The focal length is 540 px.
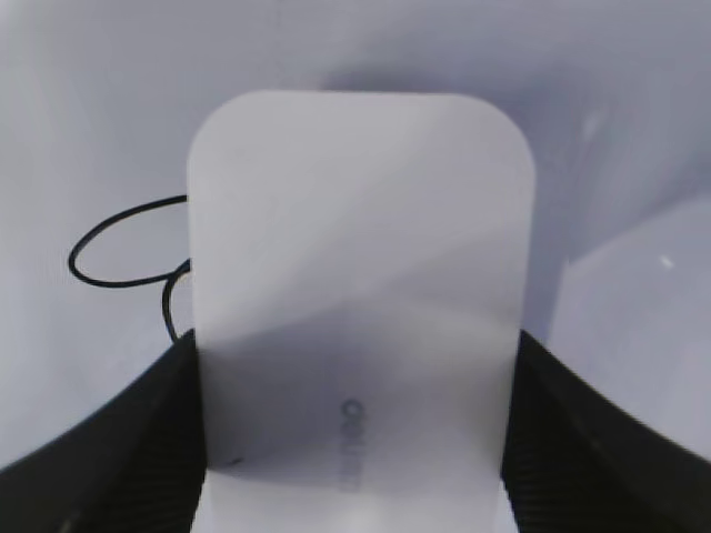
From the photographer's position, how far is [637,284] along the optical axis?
0.15m

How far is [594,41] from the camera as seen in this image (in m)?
0.12

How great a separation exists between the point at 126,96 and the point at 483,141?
0.293 feet

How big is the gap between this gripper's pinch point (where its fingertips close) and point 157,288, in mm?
66

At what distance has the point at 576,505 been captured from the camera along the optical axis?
0.251 ft

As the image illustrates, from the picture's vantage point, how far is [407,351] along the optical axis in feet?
0.33

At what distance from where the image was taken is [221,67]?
12.9 cm

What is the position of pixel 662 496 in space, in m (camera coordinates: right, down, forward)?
(0.034, 0.028, 0.062)

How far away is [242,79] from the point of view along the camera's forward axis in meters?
0.13

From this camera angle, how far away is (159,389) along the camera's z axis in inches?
3.54

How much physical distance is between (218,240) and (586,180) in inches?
3.59

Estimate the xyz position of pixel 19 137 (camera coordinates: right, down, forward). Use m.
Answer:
(-0.086, -0.028, 0.139)

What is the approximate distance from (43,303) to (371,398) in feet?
0.36

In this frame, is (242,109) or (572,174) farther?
(572,174)

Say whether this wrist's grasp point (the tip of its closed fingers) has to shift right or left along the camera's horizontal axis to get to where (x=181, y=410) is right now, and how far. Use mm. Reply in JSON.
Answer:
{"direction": "left", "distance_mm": 29}

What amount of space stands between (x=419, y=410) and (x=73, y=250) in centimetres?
10.5

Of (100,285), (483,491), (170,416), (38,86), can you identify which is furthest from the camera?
(100,285)

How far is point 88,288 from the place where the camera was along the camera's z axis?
0.513ft

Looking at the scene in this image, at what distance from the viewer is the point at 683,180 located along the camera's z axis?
0.442 feet

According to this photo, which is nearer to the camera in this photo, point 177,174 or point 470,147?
point 470,147

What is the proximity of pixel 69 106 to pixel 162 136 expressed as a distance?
2.3 cm

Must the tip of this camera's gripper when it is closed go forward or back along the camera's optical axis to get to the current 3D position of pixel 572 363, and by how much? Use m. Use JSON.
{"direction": "forward", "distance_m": 0.038}

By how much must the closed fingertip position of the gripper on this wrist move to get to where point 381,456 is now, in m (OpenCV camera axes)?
(0.006, 0.016, -0.014)

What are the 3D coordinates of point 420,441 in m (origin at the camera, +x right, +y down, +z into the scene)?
(0.012, 0.038, 0.106)

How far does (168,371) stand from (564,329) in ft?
0.35

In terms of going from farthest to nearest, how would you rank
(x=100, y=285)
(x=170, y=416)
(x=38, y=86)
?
(x=100, y=285)
(x=38, y=86)
(x=170, y=416)
